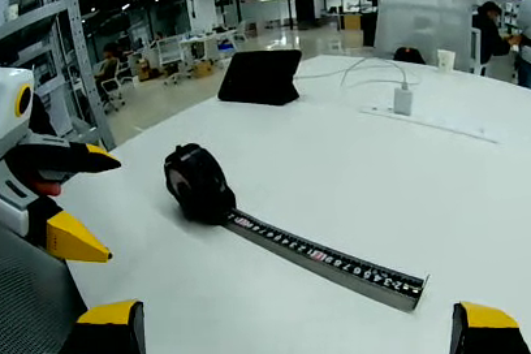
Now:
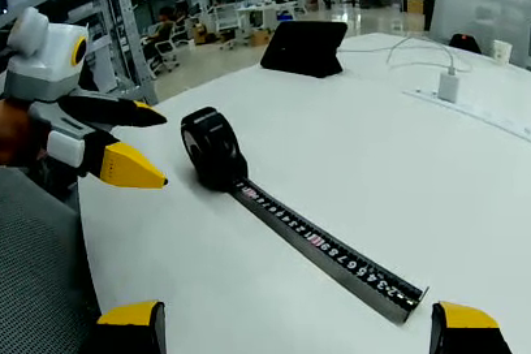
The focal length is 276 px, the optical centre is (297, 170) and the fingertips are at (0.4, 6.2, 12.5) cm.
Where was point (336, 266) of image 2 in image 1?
[343, 274]
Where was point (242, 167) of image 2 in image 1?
[231, 199]
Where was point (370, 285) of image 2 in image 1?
[377, 284]
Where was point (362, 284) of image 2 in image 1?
[369, 285]
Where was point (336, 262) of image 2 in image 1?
[342, 270]
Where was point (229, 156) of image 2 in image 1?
[219, 191]
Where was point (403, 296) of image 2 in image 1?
[408, 287]
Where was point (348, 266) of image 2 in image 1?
[353, 272]
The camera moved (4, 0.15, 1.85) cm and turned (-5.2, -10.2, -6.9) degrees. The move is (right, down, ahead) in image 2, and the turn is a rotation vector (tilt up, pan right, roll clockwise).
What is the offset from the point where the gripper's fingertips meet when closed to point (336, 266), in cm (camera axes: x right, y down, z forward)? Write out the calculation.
Same point in image 1: (343, 274)
Lens distortion: small
Corrected for the turn = (343, 274) rotated by (5.2, 10.2, 6.9) degrees = (381, 258)
Parallax in x = 381 - 336 = 45 px
Pixels from centre = 381 - 297 = 84 px
Depth = (focal length * move right - pixels from centre * move ahead) / parallax = (276 * 4 - 84 * 1.85) / 45 = (1104 - 155.4) / 45 = 948.6 / 45 = 21.1 cm
Right of the camera: about 3.1 cm
Down from the camera: about 7.6 cm
From the fingertips = (right, down, depth) - fingertips = (3.1, 7.6, 21.1) - (0.4, 6.2, 12.5) = (2.7, 1.4, 8.6) cm
Between the fingers? no
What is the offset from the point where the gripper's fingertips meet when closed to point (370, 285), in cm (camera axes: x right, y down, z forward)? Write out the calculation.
Same point in image 1: (377, 284)
Lens distortion: large, but it mostly cancels out here
Corrected for the turn = (377, 284) rotated by (5.2, 10.2, 6.9) degrees = (416, 274)
Parallax in x = 416 - 370 = 46 px
Pixels from centre = 416 - 297 = 119 px
Depth = (focal length * move right - pixels from centre * move ahead) / parallax = (276 * 4 - 119 * 1.85) / 46 = (1104 - 220.15) / 46 = 883.85 / 46 = 19.2 cm
Right of the camera: about 5.5 cm
Down from the camera: about 8.7 cm
From the fingertips = (right, down, depth) - fingertips = (5.5, 8.7, 19.2) - (0.4, 6.2, 12.5) = (5.1, 2.5, 6.7) cm
Between the fingers? no
